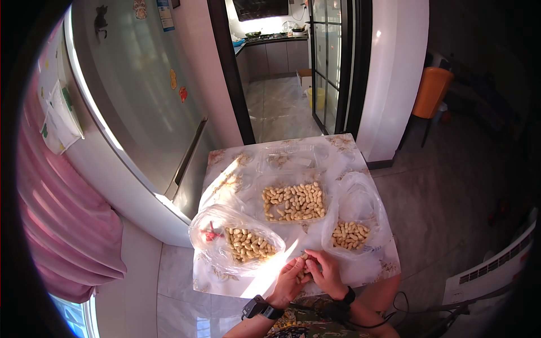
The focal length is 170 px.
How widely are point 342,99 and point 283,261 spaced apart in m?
0.99

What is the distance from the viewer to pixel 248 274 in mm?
383

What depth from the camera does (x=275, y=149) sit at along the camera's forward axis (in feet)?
2.31

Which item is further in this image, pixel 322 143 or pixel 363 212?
pixel 322 143

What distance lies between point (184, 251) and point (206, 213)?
2.925ft

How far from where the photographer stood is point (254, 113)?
6.436 ft

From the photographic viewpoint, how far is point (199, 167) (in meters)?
0.67

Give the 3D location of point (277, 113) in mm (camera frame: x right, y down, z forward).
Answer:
(-28, -596, 1924)

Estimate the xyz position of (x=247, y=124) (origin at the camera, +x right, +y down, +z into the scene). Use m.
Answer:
(-0.201, -0.254, 1.033)

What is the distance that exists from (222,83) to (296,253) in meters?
0.84

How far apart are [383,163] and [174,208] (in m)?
1.41

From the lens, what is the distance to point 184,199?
0.60 m

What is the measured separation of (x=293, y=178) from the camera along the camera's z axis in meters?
0.60

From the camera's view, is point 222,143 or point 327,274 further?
point 222,143

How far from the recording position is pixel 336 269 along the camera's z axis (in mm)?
335

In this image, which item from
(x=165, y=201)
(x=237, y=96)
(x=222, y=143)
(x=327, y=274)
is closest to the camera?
(x=327, y=274)

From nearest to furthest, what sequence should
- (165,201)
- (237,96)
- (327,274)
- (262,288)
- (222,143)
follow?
(327,274) → (262,288) → (165,201) → (237,96) → (222,143)

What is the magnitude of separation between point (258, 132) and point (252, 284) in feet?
4.94

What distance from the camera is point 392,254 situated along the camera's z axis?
1.234ft

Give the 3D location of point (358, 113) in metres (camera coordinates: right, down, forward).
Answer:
(0.511, -0.338, 1.010)

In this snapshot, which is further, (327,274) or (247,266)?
(247,266)

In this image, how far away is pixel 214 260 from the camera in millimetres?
400

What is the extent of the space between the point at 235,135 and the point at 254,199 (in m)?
0.59
